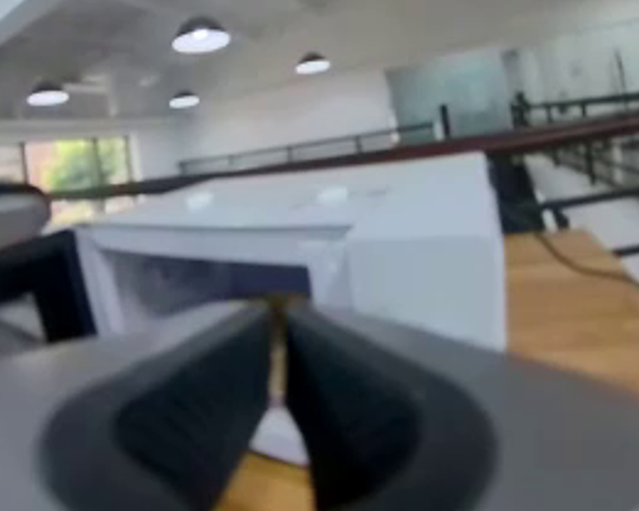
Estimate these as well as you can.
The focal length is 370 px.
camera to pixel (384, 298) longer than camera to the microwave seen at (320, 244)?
no
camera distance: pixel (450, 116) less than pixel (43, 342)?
no
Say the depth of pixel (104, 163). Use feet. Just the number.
19.6
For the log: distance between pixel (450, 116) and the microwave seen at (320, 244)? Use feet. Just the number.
19.7
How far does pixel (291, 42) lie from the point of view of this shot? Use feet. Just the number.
17.9
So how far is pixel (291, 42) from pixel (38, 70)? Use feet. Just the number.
14.2
